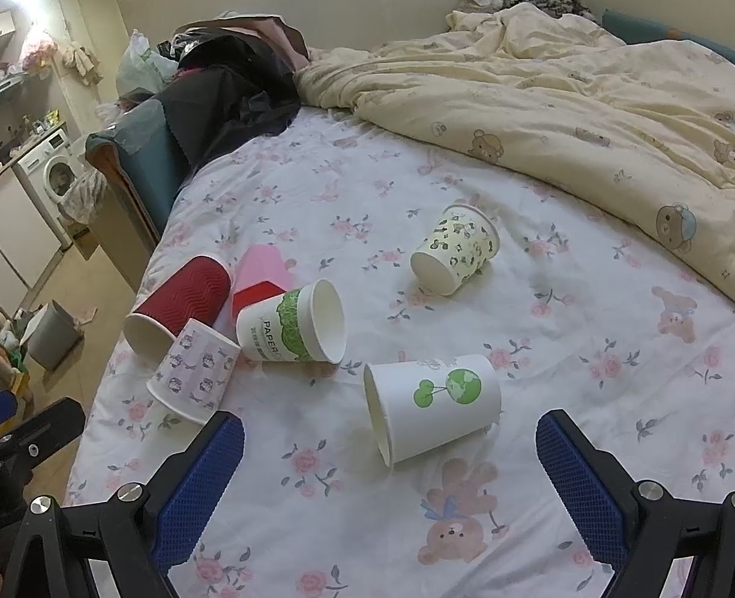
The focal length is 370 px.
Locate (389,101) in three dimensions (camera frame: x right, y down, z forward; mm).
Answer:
(37, -367, 618)

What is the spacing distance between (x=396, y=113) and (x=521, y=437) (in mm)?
575

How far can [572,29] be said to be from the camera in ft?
2.57

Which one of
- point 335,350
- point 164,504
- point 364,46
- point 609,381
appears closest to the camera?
point 164,504

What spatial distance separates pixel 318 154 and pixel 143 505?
652mm

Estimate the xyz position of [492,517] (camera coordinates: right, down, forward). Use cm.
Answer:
(8.1, 14.3, 20.2)

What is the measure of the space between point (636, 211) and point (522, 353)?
0.724 feet

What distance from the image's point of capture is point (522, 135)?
43.2 centimetres

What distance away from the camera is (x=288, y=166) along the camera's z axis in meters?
0.62

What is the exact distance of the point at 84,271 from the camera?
1.65m

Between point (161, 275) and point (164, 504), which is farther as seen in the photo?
point (161, 275)

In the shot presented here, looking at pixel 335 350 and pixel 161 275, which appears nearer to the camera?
pixel 335 350

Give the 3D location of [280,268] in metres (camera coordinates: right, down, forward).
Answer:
(-0.091, -0.032, 0.378)

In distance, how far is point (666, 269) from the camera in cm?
29.2

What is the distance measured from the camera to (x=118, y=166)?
18.90 inches

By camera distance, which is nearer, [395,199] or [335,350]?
[335,350]

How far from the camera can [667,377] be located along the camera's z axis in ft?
0.73

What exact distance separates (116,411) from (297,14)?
1.60 meters

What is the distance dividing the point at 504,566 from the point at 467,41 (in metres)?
1.32

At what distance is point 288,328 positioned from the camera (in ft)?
0.96

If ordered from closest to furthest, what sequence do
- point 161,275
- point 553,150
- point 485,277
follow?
point 485,277, point 553,150, point 161,275

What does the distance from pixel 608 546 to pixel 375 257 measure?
0.38 meters

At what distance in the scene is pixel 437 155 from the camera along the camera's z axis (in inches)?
21.98
